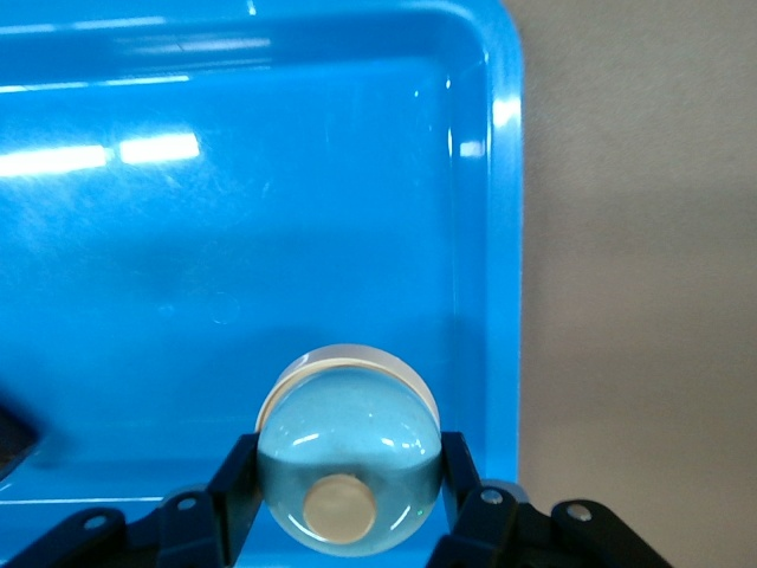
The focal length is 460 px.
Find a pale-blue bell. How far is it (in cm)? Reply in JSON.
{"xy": [350, 468], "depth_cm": 12.5}
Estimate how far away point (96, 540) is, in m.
0.098
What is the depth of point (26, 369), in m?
0.236
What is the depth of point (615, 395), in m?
0.232
